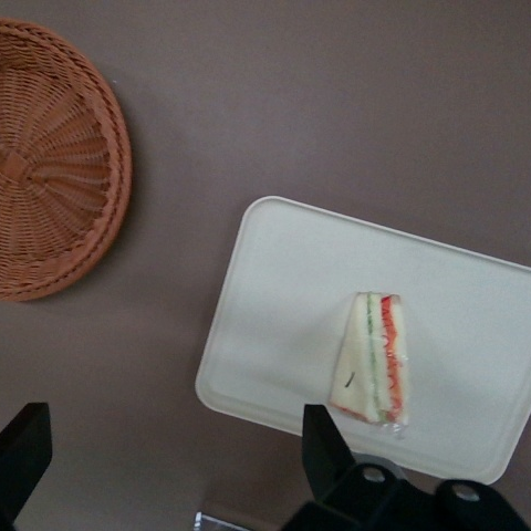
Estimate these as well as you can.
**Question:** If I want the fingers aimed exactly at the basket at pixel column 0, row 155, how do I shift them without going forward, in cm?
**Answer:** The offset is 23.0cm left and 12.9cm up.

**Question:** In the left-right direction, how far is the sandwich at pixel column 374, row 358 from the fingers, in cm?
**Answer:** Roughly 18.7cm right for the sandwich at pixel column 374, row 358.

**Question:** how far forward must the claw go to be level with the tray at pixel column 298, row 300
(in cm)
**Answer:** The tray at pixel column 298, row 300: 33.2cm.

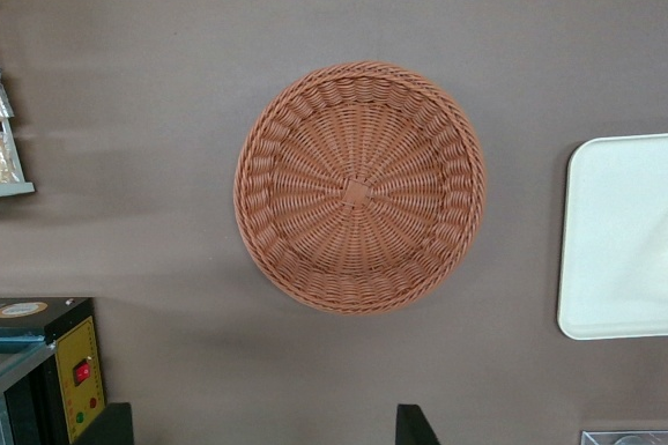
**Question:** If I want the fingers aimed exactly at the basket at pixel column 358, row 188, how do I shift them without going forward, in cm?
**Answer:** The offset is 8.7cm right and 8.2cm up.

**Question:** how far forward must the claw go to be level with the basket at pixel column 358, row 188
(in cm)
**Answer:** The basket at pixel column 358, row 188: 41.9cm.

